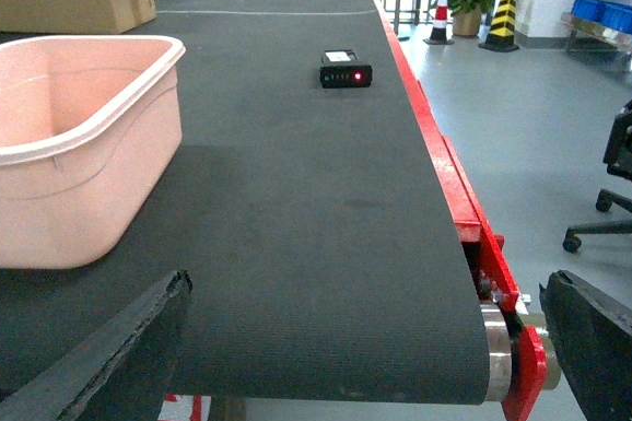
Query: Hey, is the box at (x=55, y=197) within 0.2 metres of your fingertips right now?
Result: no
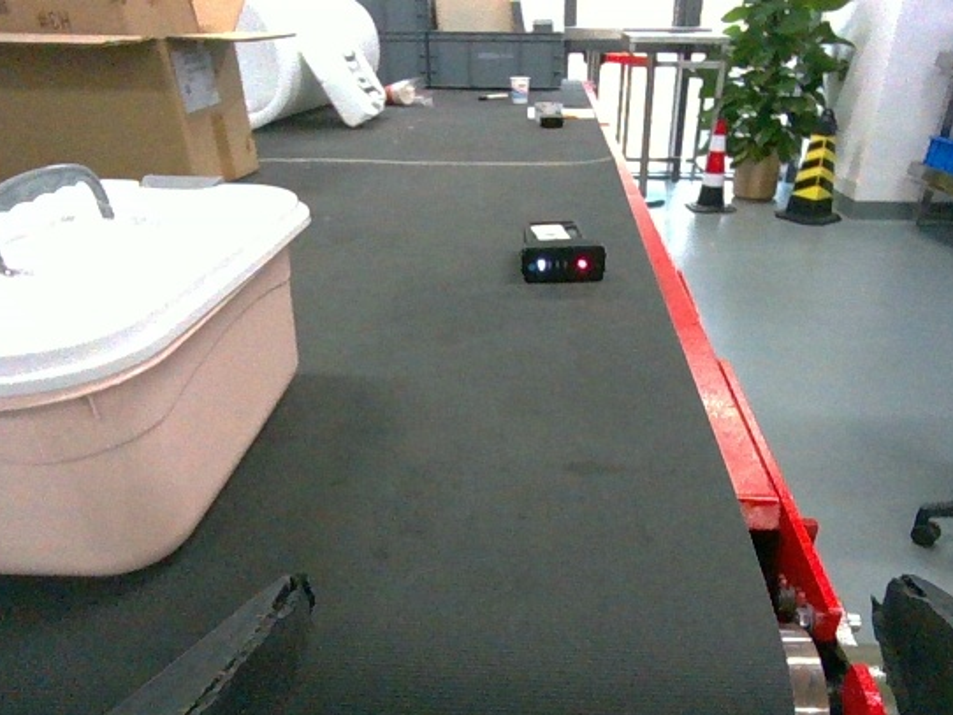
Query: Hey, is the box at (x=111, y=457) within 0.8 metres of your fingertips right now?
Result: yes
